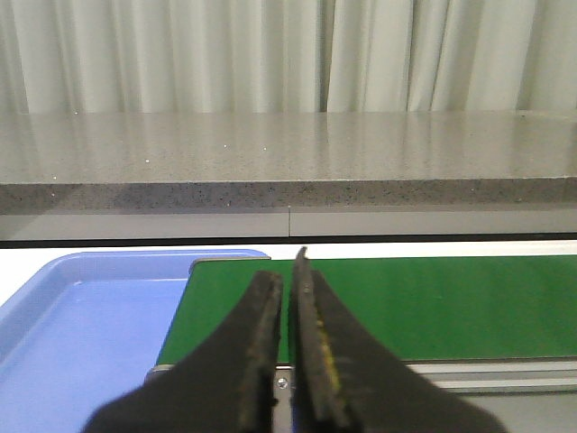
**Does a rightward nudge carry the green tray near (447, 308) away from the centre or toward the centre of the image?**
away from the centre

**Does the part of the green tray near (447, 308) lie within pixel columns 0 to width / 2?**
no

